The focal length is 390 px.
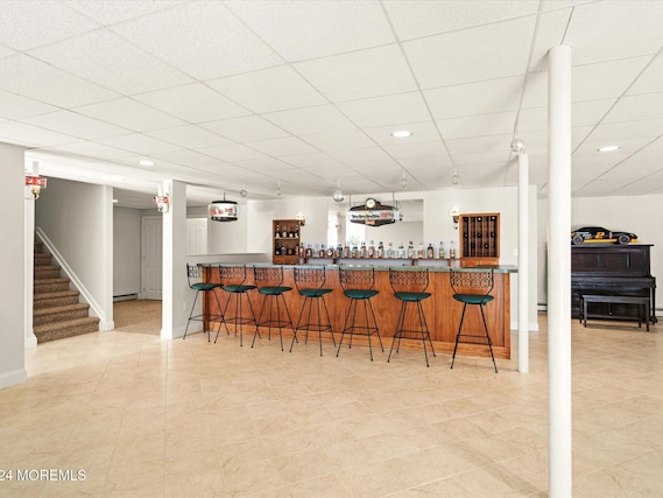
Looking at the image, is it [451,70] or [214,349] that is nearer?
[451,70]

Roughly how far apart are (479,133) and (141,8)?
299 cm

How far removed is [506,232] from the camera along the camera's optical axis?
6.97 meters

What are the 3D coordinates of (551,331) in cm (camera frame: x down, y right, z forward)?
(47, 126, 218)

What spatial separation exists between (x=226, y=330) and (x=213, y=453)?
159 inches

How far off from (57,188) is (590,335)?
32.7 feet

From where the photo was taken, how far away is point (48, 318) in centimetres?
640

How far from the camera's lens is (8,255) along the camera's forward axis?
4.18 m

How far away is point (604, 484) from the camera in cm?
226

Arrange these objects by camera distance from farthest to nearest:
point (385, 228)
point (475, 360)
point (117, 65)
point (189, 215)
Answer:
point (385, 228) > point (189, 215) > point (475, 360) > point (117, 65)

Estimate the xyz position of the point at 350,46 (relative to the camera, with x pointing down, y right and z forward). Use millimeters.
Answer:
(-1097, 103, 2101)

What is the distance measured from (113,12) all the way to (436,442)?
3.19 metres

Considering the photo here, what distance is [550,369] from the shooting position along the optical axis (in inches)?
86.7

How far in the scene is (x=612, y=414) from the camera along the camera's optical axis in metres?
3.20

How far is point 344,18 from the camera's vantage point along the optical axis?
184cm

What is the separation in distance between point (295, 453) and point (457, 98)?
2.78 m

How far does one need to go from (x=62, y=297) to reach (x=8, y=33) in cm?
616

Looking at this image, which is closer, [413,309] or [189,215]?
[413,309]

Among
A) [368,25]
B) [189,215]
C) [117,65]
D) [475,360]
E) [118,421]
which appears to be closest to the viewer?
[368,25]

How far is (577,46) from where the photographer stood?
6.79 ft

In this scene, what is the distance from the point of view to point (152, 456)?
2.67 m

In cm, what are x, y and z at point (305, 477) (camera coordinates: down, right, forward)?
(141, -16, 240)
